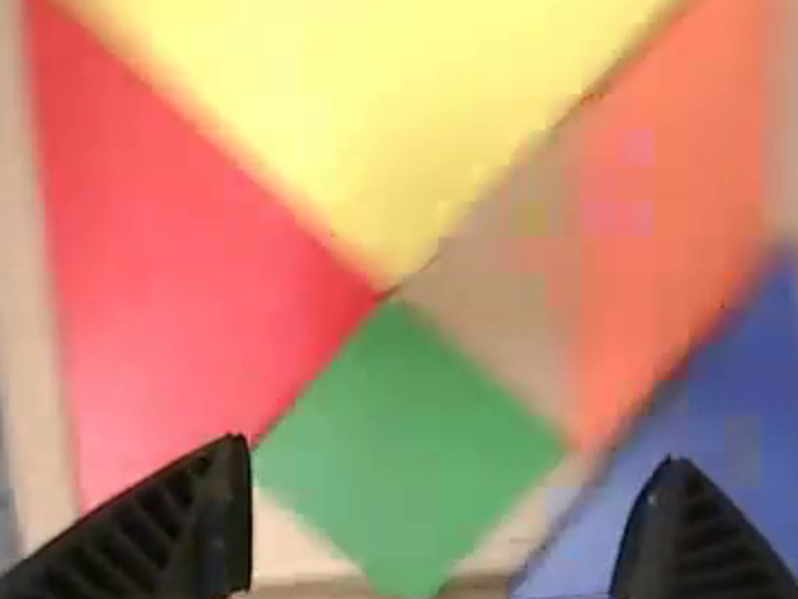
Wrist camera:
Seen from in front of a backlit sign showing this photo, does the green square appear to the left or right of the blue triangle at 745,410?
Left.
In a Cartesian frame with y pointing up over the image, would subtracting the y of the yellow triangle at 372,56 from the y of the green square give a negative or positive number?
Negative.
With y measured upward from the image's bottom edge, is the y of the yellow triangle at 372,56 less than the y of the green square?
No.
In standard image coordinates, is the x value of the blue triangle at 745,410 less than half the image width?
No.
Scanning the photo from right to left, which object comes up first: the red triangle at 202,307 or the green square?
The green square.
